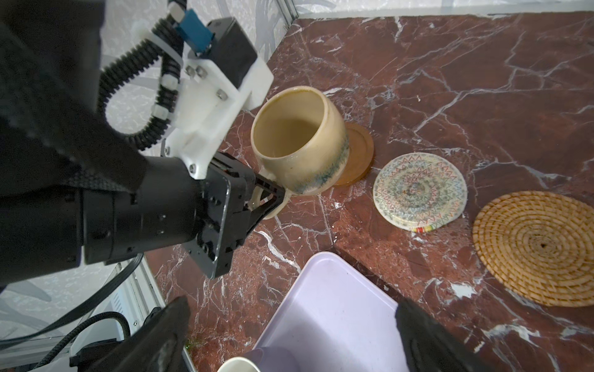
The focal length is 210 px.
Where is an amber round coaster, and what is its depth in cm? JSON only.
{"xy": [359, 154], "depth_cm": 33.5}
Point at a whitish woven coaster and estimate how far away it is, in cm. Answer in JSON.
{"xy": [419, 190], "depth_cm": 28.0}
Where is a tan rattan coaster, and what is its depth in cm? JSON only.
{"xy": [537, 248], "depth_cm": 21.3}
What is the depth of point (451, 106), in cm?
30.4
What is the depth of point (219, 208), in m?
0.128
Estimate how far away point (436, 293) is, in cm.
24.1
